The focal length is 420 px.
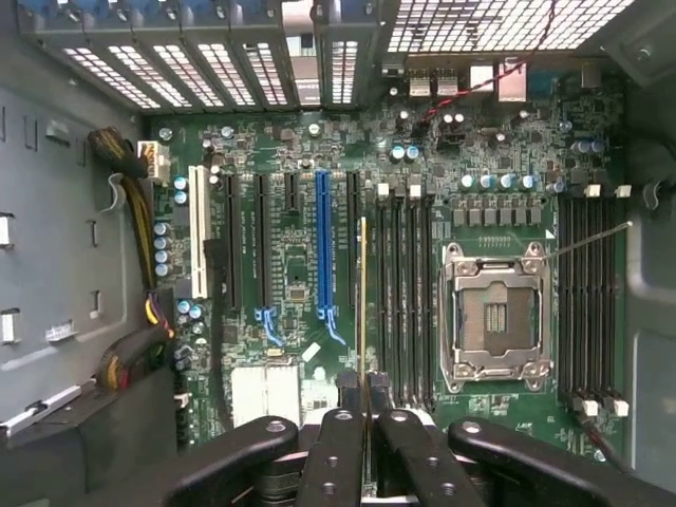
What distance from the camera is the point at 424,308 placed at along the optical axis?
0.924 feet

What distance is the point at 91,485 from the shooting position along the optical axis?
0.17 m

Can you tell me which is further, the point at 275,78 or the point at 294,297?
the point at 294,297

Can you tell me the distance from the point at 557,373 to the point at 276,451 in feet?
0.85

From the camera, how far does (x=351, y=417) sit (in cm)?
11.0

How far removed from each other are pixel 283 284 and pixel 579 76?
0.23 metres

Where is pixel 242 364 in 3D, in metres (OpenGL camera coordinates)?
(-0.065, -0.073, -0.287)

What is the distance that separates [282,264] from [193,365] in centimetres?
9.4

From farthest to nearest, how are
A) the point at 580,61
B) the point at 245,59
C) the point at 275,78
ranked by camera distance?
1. the point at 580,61
2. the point at 275,78
3. the point at 245,59

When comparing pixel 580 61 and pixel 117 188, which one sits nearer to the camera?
pixel 117 188

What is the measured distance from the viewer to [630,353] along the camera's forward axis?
282 mm

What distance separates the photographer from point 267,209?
0.28 m

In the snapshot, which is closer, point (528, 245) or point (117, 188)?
point (117, 188)

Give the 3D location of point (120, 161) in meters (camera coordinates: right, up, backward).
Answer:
(-0.113, 0.051, -0.216)

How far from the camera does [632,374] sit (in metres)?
0.28

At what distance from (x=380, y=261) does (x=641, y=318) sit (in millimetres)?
178

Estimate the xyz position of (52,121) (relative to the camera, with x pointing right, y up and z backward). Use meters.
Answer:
(-0.133, 0.064, -0.192)

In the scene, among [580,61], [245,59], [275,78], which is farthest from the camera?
[580,61]

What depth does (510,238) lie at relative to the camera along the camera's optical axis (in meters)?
0.28

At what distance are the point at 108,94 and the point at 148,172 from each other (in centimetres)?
4.8

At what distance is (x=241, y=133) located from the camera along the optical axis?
281mm

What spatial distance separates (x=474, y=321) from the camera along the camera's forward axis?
0.928 feet
